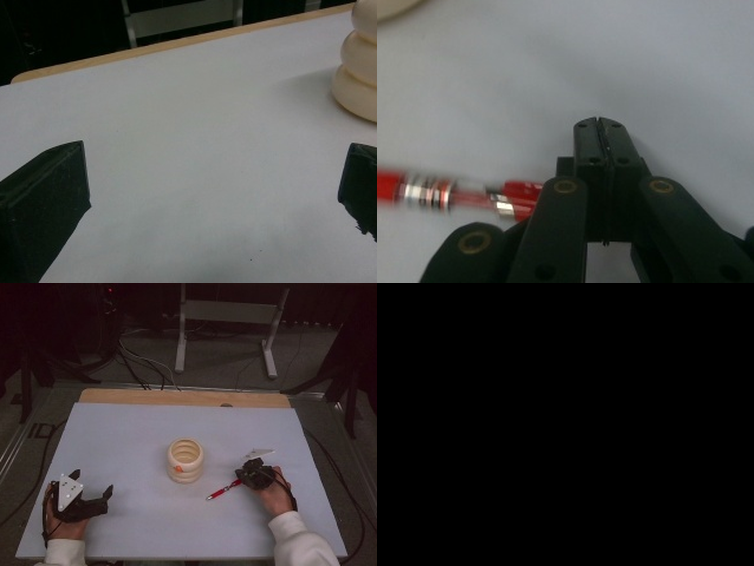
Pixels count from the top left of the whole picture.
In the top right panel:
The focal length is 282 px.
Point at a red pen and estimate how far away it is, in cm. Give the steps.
Location: (393, 186)
Edges: (416, 204), (419, 173)
Span in the image = sqrt((419 - 416)^2 + (204 - 173)^2) = 31 px
True span ≈ 1.2 cm
Depth = focal length * true span / span in the image = 282 * 1.2 / 31 = 10.9 cm
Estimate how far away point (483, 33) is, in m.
0.133
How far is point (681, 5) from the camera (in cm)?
14.1
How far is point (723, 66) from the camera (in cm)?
12.9
